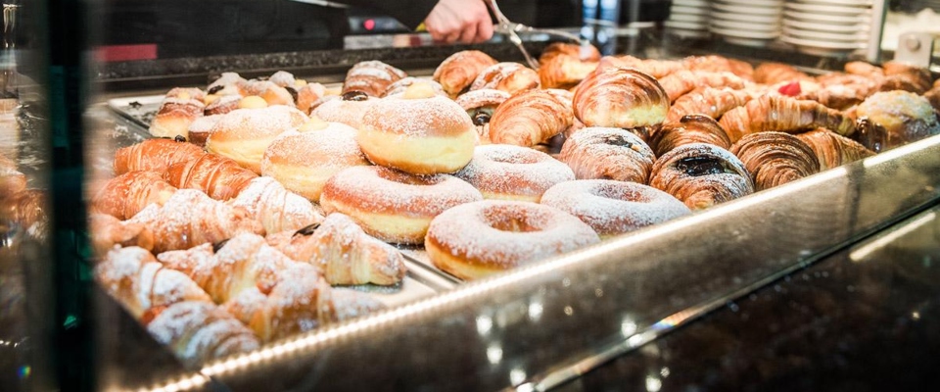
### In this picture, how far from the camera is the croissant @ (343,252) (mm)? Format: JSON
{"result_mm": 773}

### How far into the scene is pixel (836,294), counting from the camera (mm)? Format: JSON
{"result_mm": 687}

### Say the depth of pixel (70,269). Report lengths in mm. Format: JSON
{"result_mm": 620}

